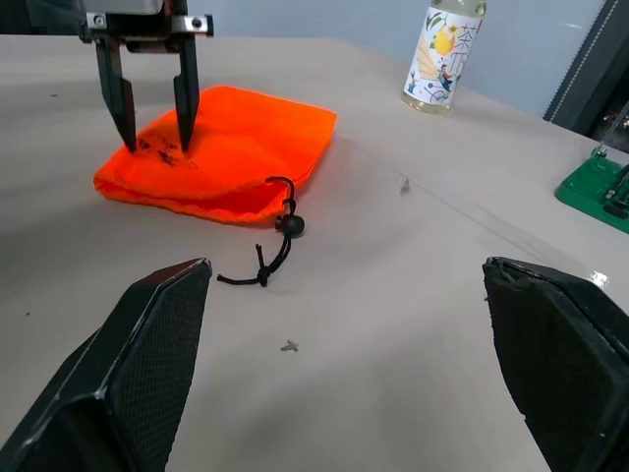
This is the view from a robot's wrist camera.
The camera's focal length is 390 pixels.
Report the depth value at the spot at pixel column 184, row 152. (Unit: inches) Format: JSON
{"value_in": 11.6}
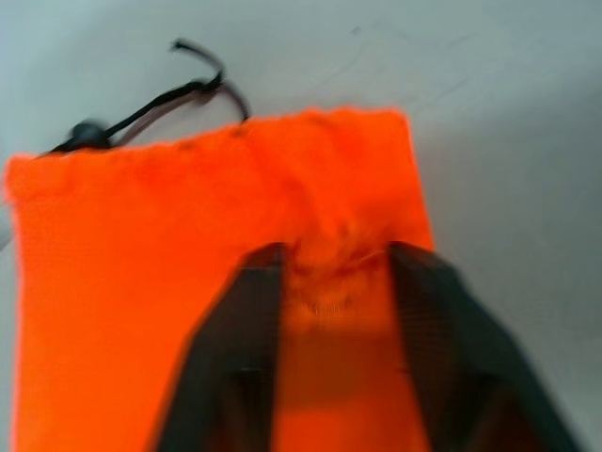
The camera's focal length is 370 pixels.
Report the depth value at the spot at pixel column 65, row 283. (Unit: inches) Format: JSON
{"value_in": 4.9}
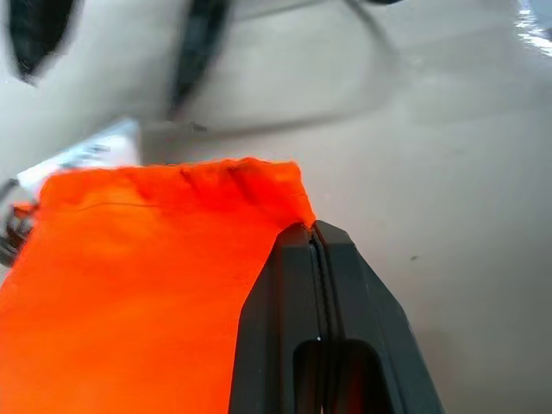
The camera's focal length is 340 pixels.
Report the depth value at the spot at pixel column 2, row 250. (Unit: inches) Format: JSON
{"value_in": 5.6}
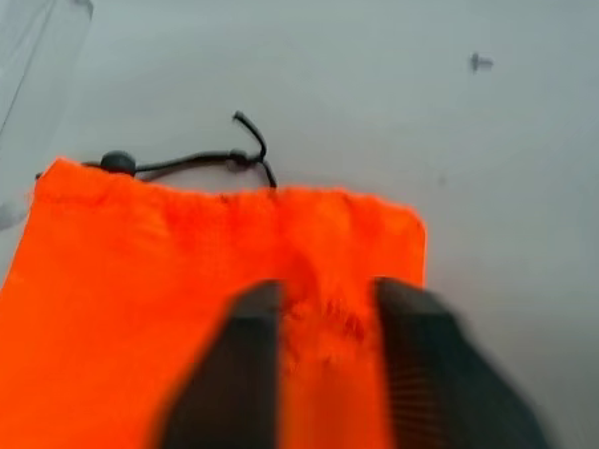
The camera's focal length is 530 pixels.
Report the depth value at the spot at pixel column 134, row 215. (Unit: inches) Format: JSON
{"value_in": 6.0}
